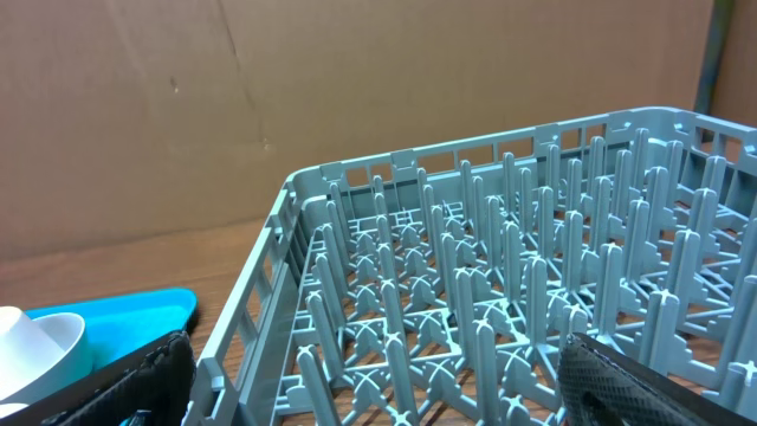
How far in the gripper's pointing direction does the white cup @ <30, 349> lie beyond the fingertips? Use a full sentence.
Along where the gripper points, the separation between its tips and the white cup @ <30, 349> is 17.7 centimetres.
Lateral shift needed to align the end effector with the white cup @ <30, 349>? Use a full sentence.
To line the gripper up with the white cup @ <30, 349>, it needs to move 30.1 centimetres left.
